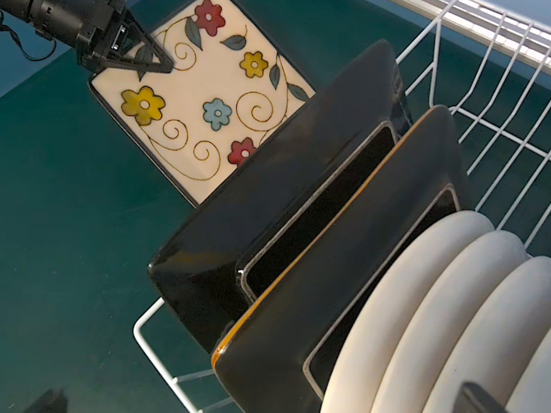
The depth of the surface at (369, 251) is 24 centimeters.
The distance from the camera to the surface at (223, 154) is 49 centimeters.
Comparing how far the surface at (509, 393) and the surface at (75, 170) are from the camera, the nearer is the surface at (509, 393).
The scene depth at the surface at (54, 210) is 50 centimeters.
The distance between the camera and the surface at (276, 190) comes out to 25 centimeters.
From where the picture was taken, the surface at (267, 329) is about 21 centimeters away.
